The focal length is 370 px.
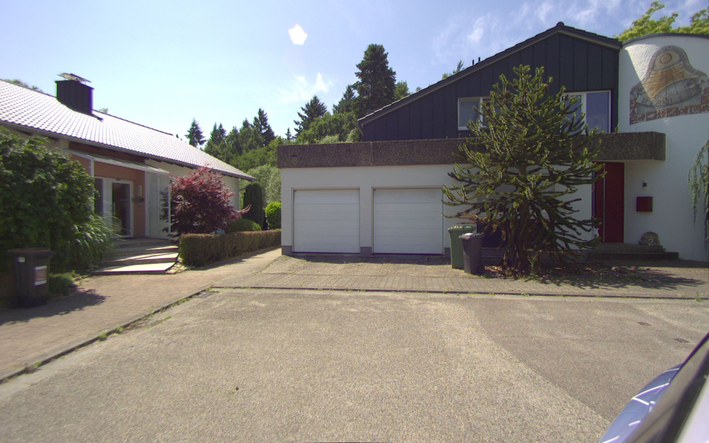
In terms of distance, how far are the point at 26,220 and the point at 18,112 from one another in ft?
21.4

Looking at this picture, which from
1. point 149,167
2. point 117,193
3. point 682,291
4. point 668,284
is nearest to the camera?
point 682,291

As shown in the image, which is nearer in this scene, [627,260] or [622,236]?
[627,260]

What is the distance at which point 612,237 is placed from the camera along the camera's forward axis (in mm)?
11579

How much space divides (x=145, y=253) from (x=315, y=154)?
601 centimetres

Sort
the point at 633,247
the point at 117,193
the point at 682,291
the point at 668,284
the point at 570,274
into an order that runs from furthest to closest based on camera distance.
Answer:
the point at 117,193, the point at 633,247, the point at 570,274, the point at 668,284, the point at 682,291

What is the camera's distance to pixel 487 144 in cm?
1104

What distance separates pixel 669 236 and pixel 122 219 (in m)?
18.4

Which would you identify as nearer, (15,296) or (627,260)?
(15,296)

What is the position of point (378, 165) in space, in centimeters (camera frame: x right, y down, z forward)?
(93, -160, 1182)

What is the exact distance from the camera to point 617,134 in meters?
10.4

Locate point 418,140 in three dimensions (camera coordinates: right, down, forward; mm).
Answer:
(2160, -2328, 11464)

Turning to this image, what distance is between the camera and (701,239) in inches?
404

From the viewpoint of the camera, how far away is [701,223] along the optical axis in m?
10.3

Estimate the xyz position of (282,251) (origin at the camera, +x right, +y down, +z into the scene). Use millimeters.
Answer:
(-2273, 1108, 12374)

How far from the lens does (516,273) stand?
861 centimetres

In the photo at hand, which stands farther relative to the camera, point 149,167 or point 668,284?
point 149,167

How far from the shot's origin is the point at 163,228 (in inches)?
578

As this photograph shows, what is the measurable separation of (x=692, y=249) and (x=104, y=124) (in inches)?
838

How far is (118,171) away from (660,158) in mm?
17565

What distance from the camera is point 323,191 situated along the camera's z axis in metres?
12.3

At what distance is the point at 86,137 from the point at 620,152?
51.2ft

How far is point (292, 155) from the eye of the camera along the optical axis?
12309mm
